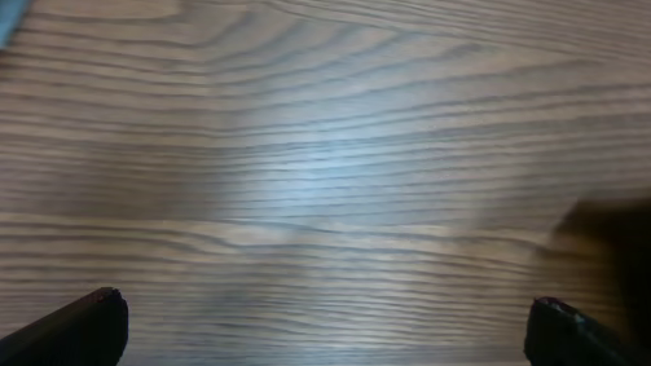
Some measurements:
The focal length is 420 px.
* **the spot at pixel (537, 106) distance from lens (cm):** 27.4
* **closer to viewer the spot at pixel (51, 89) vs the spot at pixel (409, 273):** spot at pixel (51, 89)
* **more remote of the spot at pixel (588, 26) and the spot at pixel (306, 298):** spot at pixel (588, 26)
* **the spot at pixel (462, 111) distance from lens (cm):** 26.4
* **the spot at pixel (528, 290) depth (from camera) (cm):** 27.2
